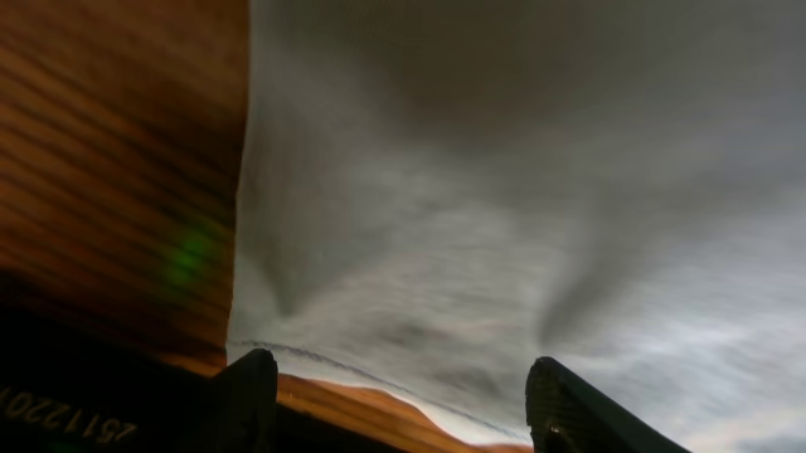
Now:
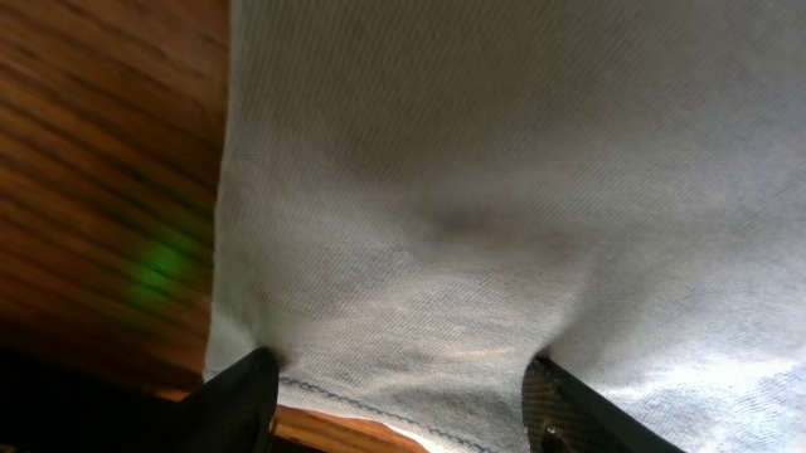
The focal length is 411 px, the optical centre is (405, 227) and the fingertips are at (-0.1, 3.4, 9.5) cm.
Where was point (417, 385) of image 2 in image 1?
[418, 359]
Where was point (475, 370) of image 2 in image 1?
[466, 344]
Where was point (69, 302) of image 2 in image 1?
[114, 282]
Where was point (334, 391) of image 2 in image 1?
[339, 361]
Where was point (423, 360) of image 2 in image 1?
[419, 333]
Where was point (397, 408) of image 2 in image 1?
[396, 378]
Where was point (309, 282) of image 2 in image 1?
[318, 257]
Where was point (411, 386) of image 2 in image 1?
[412, 361]
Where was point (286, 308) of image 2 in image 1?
[297, 284]
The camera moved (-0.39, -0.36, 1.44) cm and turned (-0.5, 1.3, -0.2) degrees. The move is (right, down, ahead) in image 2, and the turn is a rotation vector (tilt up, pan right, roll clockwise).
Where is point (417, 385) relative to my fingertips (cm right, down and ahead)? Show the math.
Same point in image 1: (418, 359)
Lens distortion: small
With the camera's turn undone = (418, 359) rotated by (0.5, -1.3, 0.2) degrees = (408, 355)
Parallax in y = 355 − 385 = -30 px
Pixels from centre = 355 − 227 = 128 px
Depth = (focal length × move down − pixels from centre × move ahead) ÷ parallax = (411 × (-0.36) − 128 × 1.44) ÷ (-30) = (-147.96 − 184.32) ÷ (-30) = -332.28 ÷ (-30) = 11.1 cm
Right of the camera = (x − centre x) × depth ÷ focal length = (417 − 405) × 11.1 ÷ 411 = 0.3 cm
Down from the camera = (y − centre y) × depth ÷ focal length = (385 − 227) × 11.1 ÷ 411 = 4.3 cm
From the fingertips = (right, down, depth) − fingertips = (0.3, 4.3, 11.1) − (-0.1, 3.4, 9.5) = (0.4, 0.9, 1.6) cm
Between the fingers? maybe
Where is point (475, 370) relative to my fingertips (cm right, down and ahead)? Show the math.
Same point in image 1: (466, 344)
Lens distortion: small
With the camera's turn undone = (466, 344) rotated by (0.5, -1.3, 0.2) degrees = (456, 340)
Parallax in y = 340 − 370 = -30 px
Pixels from centre = 340 − 227 = 113 px
Depth = (focal length × move down − pixels from centre × move ahead) ÷ parallax = (411 × (-0.36) − 113 × 1.44) ÷ (-30) = (-147.96 − 162.72) ÷ (-30) = -310.68 ÷ (-30) = 10.4 cm
Right of the camera = (x − centre x) × depth ÷ focal length = (475 − 405) × 10.4 ÷ 411 = 1.8 cm
Down from the camera = (y − centre y) × depth ÷ focal length = (370 − 227) × 10.4 ÷ 411 = 3.6 cm
From the fingertips = (right, down, depth) − fingertips = (1.8, 3.6, 10.4) − (-0.1, 3.4, 9.5) = (1.9, 0.2, 0.9) cm
Between the fingers? maybe
